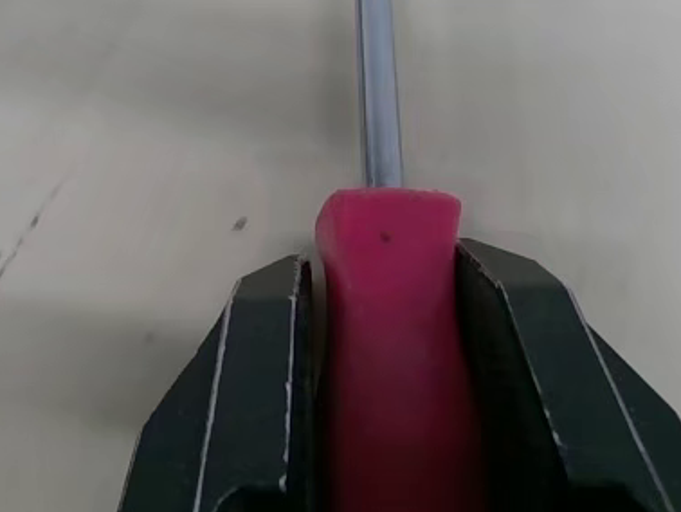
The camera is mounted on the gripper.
the red-handled screwdriver seen at (x=375, y=53) depth (from camera): 11.3 cm.
the spot at pixel (x=116, y=172) depth (from camera): 11.5 cm.
the spot at pixel (x=543, y=65) depth (from camera): 12.5 cm.
the spot at pixel (x=271, y=388) depth (from camera): 6.6 cm.
the spot at pixel (x=92, y=330) depth (from camera): 10.5 cm.
the spot at pixel (x=433, y=155) depth (from camera): 11.6 cm.
the spot at pixel (x=60, y=422) camera depth: 9.9 cm.
d(the spot at pixel (x=233, y=365), the red-handled screwdriver seen at (x=375, y=53)): 6.4 cm.
